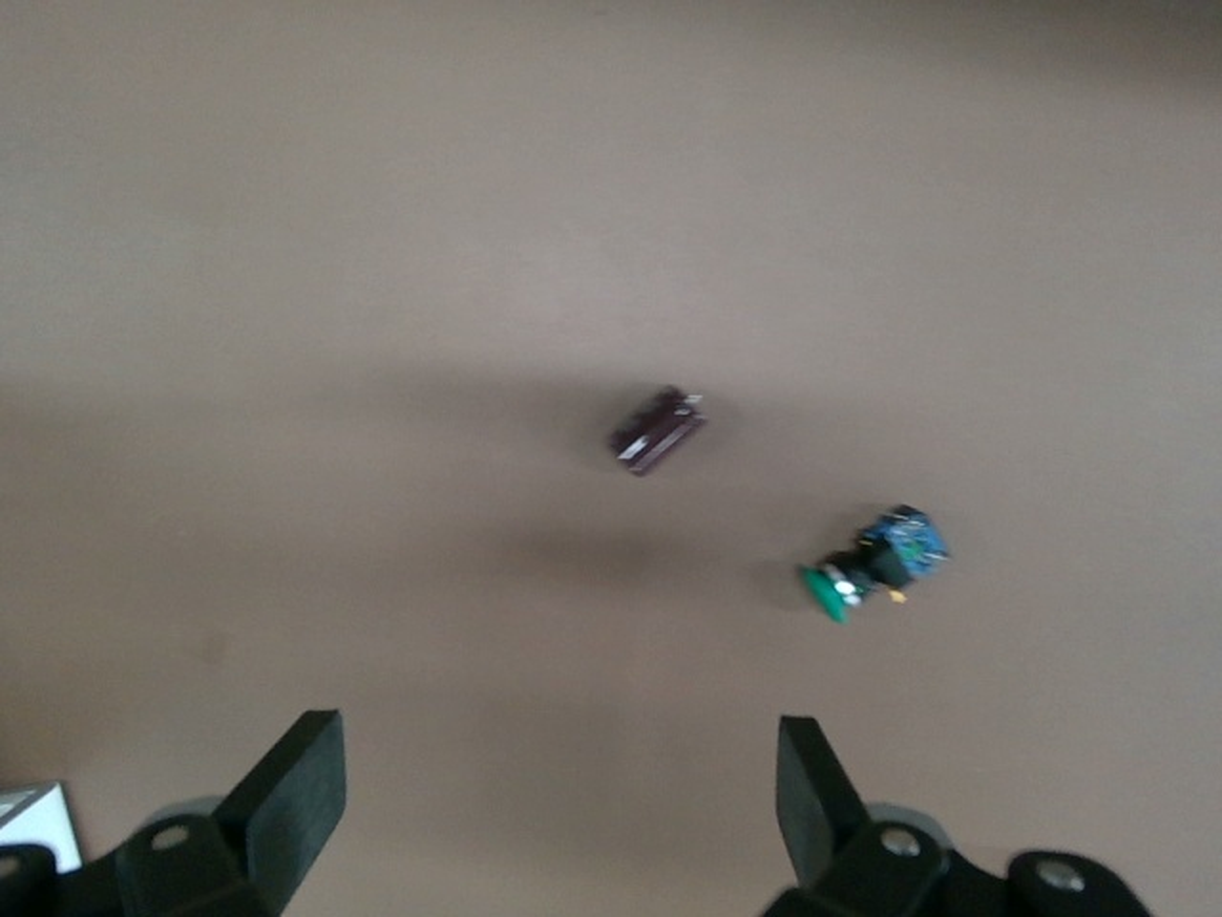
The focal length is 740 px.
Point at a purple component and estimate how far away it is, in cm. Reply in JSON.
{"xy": [655, 428], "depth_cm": 42.0}
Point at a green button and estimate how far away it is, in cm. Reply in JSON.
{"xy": [869, 564], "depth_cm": 43.5}
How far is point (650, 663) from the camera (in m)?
0.47
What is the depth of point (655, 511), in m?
0.45
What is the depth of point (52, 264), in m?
0.43
